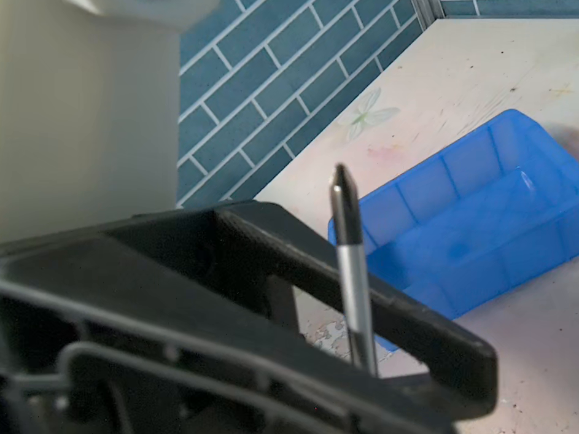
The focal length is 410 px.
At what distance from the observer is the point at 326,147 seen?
66.8 cm

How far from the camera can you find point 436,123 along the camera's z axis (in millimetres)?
537

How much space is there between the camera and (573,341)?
0.247 m

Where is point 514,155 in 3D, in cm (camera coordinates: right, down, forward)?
(20.7, -5.4, 35.6)

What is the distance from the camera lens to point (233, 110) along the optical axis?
0.696 metres

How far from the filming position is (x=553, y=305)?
27.2 centimetres

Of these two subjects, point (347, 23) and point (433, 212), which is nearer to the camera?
point (433, 212)

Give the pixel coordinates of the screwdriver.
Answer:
(352,280)

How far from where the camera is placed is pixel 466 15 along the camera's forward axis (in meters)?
0.703

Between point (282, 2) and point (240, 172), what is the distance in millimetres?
247

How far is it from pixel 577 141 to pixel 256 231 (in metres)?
0.390

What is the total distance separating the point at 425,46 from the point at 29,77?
0.706m

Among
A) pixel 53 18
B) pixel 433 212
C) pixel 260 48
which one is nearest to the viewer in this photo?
pixel 53 18

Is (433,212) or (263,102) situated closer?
(433,212)

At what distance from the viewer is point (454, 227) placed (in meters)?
0.383

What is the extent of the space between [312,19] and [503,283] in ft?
1.718

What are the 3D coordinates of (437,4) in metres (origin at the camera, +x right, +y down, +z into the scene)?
(0.259, -0.338, 0.722)

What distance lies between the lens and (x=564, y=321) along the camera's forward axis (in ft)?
0.849
